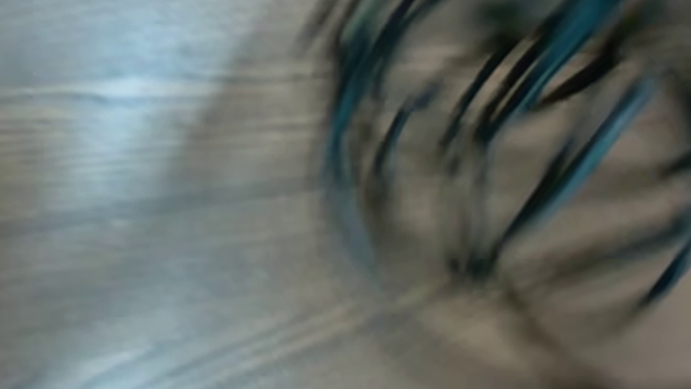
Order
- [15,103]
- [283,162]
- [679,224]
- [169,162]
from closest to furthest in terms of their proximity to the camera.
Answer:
[15,103] < [169,162] < [283,162] < [679,224]

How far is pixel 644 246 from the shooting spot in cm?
54.2

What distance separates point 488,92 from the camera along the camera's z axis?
45.7 centimetres

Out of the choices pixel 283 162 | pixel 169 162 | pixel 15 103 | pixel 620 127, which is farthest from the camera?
pixel 620 127

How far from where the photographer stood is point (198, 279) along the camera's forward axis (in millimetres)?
369

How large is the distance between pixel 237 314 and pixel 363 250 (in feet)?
0.327

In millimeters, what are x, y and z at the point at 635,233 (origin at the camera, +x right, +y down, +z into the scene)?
(243, 35, 536)

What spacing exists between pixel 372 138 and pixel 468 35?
10.4 cm

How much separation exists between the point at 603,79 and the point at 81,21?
0.393 metres

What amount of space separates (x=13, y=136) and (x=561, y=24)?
39.5 cm

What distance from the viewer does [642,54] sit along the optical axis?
1.710 feet

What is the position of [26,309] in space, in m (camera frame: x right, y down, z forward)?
(-0.186, 0.066, 0.324)

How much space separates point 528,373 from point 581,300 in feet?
0.250

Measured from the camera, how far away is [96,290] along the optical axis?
341mm

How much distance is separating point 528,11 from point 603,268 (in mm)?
220

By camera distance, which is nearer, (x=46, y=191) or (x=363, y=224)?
(x=46, y=191)

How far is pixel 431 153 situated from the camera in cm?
43.9

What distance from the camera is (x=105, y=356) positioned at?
0.346m

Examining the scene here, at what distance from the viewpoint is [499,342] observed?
48.2 cm

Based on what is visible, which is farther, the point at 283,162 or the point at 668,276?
the point at 668,276

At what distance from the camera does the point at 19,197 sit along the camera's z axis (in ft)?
1.046

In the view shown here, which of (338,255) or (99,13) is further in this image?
(338,255)

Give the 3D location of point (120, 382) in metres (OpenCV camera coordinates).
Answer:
(-0.141, 0.117, 0.351)
